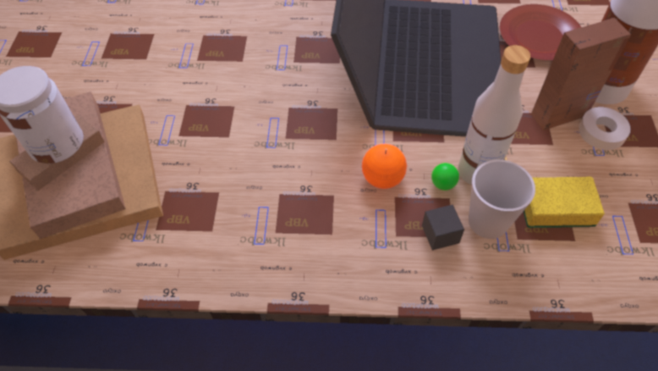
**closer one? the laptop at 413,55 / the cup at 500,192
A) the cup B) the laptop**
A

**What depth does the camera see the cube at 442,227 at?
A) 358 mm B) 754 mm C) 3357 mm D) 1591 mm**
B

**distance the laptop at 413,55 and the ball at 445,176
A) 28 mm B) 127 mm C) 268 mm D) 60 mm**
C

